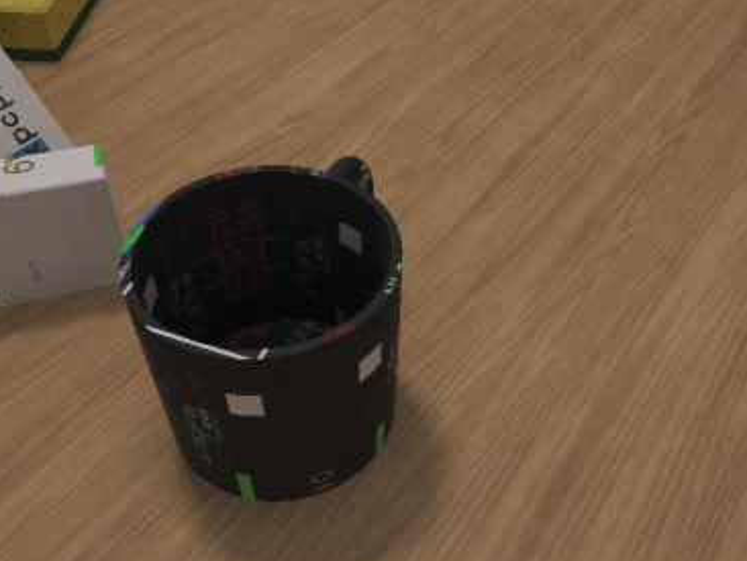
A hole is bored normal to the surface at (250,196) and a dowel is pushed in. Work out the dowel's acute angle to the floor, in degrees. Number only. 1
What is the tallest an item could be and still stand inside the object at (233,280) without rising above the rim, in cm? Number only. 7
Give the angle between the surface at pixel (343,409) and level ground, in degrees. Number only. 89
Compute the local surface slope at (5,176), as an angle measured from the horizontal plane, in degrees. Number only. 0
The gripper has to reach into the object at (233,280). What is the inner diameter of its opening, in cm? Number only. 7
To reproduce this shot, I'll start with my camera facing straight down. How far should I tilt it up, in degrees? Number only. 45
